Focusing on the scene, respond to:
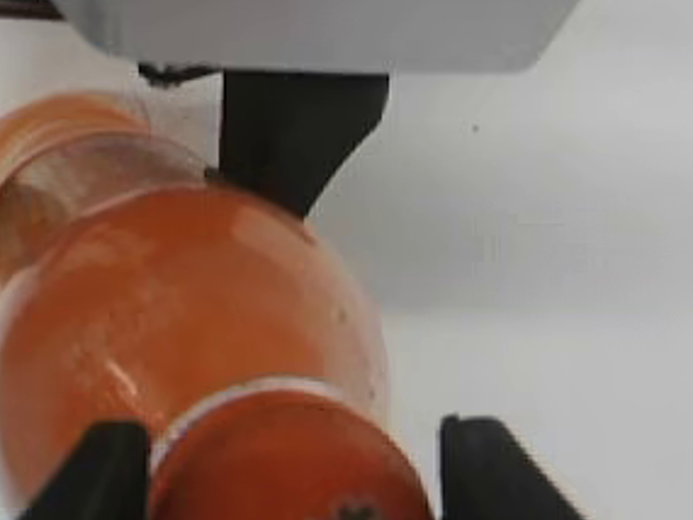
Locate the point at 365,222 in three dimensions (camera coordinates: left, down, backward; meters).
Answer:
(-0.006, -0.012, -0.369)

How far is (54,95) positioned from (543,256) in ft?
0.535

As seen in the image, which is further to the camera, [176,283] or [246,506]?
[176,283]

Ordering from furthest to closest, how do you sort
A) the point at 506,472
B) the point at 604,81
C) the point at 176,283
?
1. the point at 604,81
2. the point at 176,283
3. the point at 506,472

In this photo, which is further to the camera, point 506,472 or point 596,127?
point 596,127

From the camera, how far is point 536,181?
1.257 feet

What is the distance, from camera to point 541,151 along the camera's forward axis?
1.252 feet

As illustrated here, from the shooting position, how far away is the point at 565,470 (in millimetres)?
407

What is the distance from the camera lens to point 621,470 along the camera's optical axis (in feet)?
1.357

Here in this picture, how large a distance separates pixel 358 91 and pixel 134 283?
0.093 metres

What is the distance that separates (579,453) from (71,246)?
280 mm

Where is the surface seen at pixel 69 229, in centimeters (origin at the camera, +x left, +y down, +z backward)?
(4.0, -0.4, -16.9)

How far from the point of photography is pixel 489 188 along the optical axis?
379mm

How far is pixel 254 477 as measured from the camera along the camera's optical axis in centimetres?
11.0

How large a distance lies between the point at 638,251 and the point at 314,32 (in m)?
0.271

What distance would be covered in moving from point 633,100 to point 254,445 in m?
0.302

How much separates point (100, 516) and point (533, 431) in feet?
1.042

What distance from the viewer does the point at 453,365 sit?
38.7 cm

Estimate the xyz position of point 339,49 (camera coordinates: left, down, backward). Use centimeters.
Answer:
(0.1, -2.7, -15.2)

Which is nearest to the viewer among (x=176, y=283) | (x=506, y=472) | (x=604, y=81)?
(x=506, y=472)

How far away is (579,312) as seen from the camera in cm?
39.7

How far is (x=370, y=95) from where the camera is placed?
0.234 meters

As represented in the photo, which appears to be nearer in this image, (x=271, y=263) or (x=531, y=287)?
(x=271, y=263)
